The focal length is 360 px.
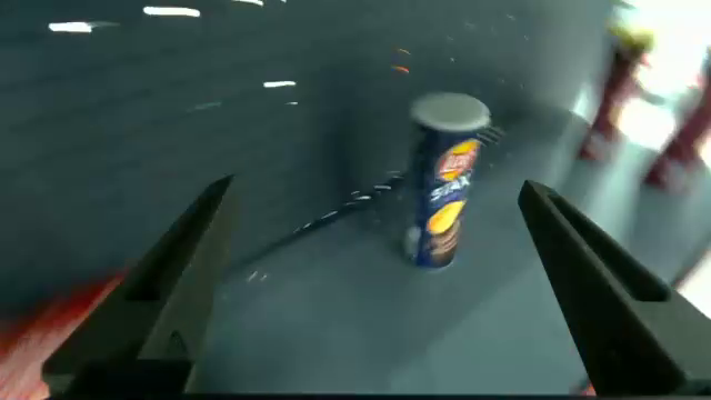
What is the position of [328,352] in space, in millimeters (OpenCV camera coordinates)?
(-28, 158, 385)

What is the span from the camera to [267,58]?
1.075 ft

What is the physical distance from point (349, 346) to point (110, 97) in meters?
0.315

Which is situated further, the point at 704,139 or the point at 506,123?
the point at 506,123

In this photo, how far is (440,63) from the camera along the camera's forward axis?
489 millimetres

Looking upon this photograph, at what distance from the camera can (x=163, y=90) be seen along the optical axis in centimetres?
28.6

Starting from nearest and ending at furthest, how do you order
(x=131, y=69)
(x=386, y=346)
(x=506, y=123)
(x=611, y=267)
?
(x=611, y=267) < (x=131, y=69) < (x=386, y=346) < (x=506, y=123)

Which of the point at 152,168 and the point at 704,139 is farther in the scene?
the point at 704,139

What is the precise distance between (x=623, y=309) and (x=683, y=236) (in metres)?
0.582

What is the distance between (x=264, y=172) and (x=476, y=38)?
14.25 inches

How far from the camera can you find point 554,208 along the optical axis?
105mm

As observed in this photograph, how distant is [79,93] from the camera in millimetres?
252

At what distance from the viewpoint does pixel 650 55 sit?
1.616 feet

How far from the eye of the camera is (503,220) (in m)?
0.526

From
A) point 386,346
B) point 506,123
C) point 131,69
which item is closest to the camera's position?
point 131,69

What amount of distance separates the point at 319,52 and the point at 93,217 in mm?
249

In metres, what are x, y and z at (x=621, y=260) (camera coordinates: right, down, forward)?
(0.065, 0.014, 0.088)

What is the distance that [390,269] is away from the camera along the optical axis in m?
0.468

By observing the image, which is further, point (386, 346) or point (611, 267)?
point (386, 346)

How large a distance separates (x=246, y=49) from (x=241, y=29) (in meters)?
0.016

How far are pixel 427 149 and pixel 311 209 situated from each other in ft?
0.568

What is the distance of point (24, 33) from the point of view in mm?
221

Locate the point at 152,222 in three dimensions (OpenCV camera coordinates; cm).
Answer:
(-18.4, 1.7, 32.9)
